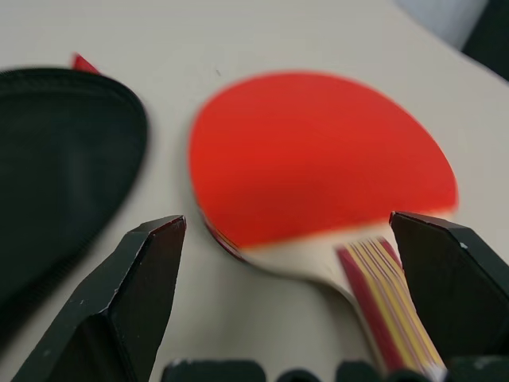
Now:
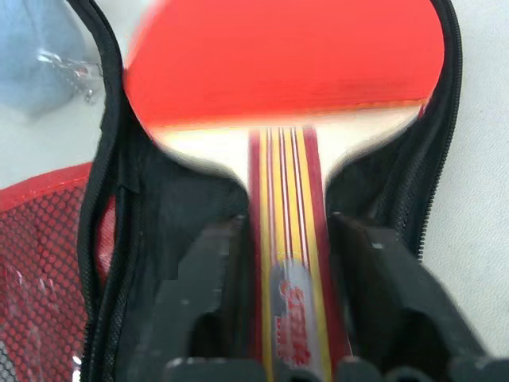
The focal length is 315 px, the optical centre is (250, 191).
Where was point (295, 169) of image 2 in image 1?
moved
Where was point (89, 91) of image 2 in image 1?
out of view
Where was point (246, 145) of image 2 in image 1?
moved
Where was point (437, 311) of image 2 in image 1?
on the gripper
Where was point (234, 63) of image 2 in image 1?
out of view
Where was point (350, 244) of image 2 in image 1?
on the gripper
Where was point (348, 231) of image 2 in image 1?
on the gripper
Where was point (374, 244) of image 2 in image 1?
on the gripper
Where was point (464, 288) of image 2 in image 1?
out of view
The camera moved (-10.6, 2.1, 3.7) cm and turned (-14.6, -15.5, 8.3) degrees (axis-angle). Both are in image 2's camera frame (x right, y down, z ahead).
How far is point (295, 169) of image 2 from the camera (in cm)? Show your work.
Match in image 1: it moved, so can't triangulate
Depth ≈ 10.9 cm
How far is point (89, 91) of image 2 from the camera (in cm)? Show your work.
Match in image 1: out of view, so can't triangulate
Depth ≈ 22.1 cm
